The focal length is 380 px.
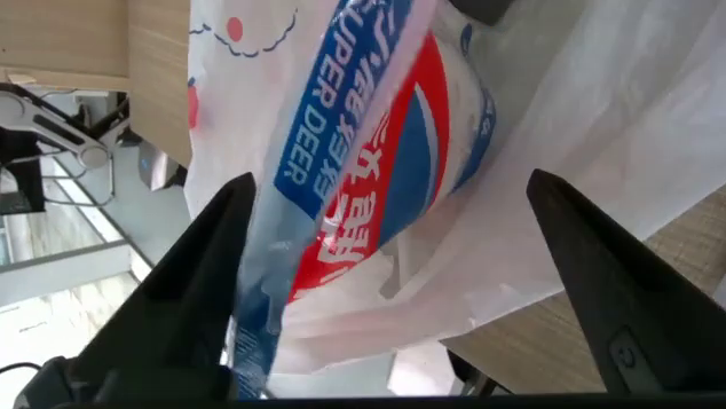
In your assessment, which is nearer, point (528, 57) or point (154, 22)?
point (528, 57)

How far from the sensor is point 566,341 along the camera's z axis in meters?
0.182

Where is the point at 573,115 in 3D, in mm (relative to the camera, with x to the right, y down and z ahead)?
(86, -37, 154)

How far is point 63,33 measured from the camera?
1.378 ft

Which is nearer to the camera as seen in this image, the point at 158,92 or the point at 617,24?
the point at 617,24

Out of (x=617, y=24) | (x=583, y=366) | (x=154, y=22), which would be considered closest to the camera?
(x=617, y=24)

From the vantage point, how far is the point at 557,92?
16.1cm

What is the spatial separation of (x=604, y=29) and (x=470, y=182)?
86mm

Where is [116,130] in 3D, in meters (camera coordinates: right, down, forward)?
(-1.073, -0.325, 1.616)

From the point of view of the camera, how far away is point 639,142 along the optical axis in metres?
0.152

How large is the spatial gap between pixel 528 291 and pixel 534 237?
0.028 metres

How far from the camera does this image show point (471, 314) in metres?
0.212

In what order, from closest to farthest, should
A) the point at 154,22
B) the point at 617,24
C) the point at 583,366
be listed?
1. the point at 617,24
2. the point at 583,366
3. the point at 154,22

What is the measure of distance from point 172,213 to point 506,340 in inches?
85.10

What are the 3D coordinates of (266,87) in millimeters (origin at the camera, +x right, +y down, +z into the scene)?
(-51, -62, 199)

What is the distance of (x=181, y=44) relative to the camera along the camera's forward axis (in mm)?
372

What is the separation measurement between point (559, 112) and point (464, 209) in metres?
0.067

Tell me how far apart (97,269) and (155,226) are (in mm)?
690

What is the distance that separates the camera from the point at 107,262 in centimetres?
249.6

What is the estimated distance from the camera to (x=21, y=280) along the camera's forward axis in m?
2.271

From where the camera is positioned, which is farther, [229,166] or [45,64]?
[45,64]

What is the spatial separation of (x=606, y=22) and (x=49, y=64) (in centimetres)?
54.4

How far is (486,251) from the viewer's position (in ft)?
0.664
